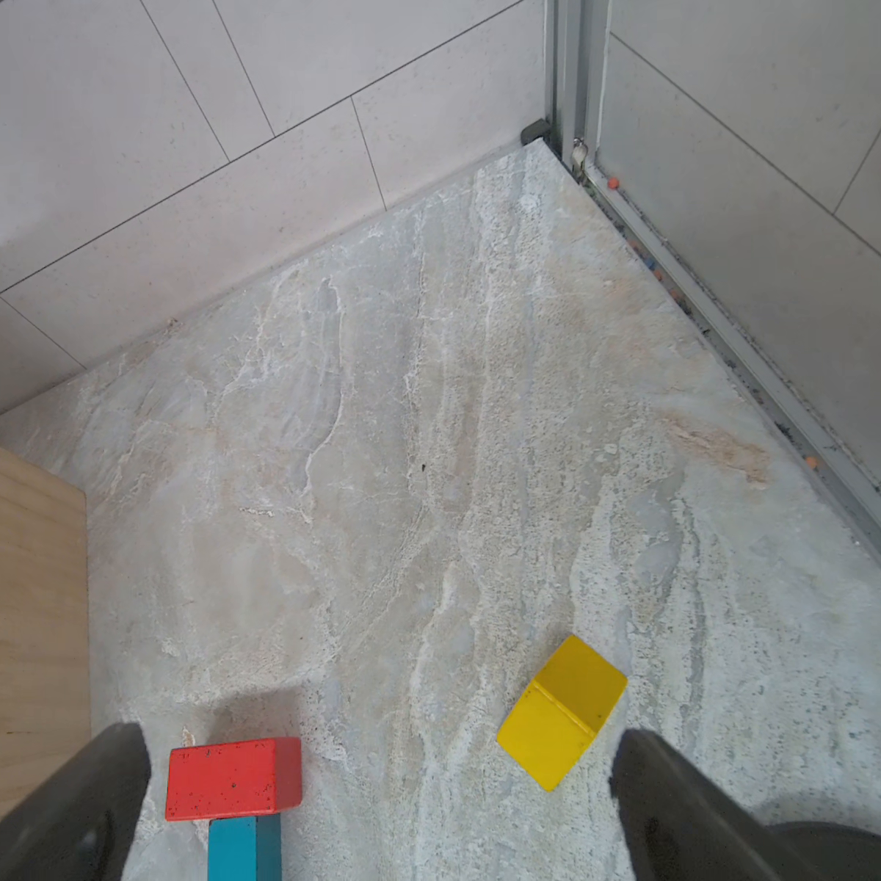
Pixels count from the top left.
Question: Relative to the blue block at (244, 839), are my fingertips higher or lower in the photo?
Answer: higher

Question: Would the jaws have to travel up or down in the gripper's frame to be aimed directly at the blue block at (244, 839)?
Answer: down

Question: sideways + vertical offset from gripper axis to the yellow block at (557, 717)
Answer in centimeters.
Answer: right by 7.2 centimeters, down by 9.2 centimeters

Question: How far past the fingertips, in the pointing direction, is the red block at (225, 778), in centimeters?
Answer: 8.4 centimeters

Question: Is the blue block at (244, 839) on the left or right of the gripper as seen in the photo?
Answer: left

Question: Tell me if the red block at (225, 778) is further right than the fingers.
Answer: no

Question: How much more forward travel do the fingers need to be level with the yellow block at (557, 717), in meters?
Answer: 0.077 meters

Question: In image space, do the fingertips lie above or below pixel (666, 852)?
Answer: above

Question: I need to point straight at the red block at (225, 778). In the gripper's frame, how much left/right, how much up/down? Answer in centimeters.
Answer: left by 7.5 centimeters, down by 14.2 centimeters

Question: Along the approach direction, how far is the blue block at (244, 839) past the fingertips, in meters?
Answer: 0.067 meters

